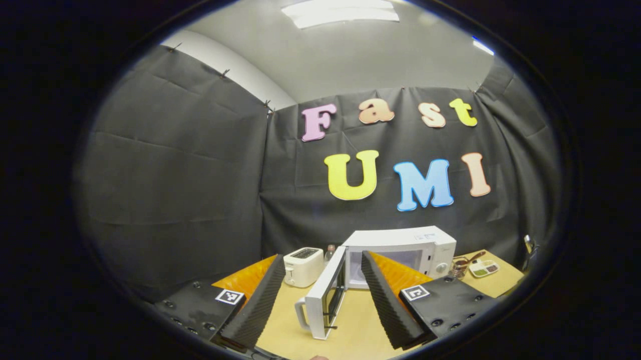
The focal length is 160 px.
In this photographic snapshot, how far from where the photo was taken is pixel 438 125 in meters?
0.829

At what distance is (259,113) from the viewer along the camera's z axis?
1.237 m

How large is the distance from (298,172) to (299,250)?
60.1 centimetres

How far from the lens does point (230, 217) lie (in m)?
0.879

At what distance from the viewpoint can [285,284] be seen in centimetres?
62.2

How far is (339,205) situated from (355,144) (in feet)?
1.537

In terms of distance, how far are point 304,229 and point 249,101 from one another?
1.275 metres

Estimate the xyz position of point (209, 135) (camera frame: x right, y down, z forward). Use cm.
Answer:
(-71.5, -34.0, 80.1)

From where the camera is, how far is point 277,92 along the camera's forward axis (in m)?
2.291

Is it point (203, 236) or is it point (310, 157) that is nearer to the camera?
point (203, 236)

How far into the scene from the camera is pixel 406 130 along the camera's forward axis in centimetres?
91.6

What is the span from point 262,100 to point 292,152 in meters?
0.906

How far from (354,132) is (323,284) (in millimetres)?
1035

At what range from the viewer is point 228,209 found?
880 mm

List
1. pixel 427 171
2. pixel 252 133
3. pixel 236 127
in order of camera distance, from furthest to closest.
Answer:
pixel 252 133
pixel 236 127
pixel 427 171

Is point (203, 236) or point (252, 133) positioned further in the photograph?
point (252, 133)

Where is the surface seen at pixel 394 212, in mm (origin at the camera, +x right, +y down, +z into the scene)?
(422, 198, 839)

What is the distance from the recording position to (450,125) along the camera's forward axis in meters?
0.792

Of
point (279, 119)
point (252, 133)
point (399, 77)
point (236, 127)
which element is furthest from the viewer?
point (399, 77)

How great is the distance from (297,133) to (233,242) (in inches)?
40.61

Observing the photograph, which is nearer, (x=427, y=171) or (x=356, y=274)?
(x=356, y=274)

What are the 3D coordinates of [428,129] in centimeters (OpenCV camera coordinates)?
(73.4, -41.0, 85.8)

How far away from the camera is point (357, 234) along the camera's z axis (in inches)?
28.39
